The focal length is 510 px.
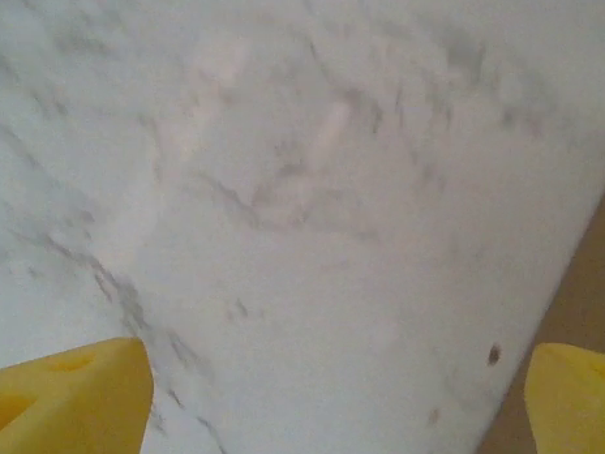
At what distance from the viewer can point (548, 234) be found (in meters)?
0.23

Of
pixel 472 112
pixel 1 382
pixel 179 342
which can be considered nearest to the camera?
pixel 1 382

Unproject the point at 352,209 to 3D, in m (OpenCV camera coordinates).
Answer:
(0.022, -0.008, 0.219)

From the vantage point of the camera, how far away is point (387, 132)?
22.5cm

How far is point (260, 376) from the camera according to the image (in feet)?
0.69

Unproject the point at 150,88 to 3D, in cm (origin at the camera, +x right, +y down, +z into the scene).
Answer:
(-6.3, -5.8, 21.5)

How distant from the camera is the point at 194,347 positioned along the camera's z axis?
0.21 metres

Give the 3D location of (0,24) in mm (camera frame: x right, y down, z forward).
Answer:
(-123, -83, 211)

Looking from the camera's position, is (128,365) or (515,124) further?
(515,124)

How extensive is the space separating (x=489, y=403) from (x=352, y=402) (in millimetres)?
61

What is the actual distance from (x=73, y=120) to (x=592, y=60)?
241 millimetres

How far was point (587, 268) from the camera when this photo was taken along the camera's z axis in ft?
0.68

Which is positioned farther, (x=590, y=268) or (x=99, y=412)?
(x=590, y=268)

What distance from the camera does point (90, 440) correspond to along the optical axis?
0.08 metres

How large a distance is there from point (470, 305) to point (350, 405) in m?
0.07

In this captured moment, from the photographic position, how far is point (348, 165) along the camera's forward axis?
0.22 m

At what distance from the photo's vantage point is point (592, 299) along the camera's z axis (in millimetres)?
191

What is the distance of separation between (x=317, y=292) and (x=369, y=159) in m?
0.06

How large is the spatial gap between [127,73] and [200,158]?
0.153 ft

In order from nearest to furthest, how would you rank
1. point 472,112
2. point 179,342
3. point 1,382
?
point 1,382, point 179,342, point 472,112

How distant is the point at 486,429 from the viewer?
216mm

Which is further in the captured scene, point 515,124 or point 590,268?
point 515,124

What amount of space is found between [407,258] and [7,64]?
0.18m
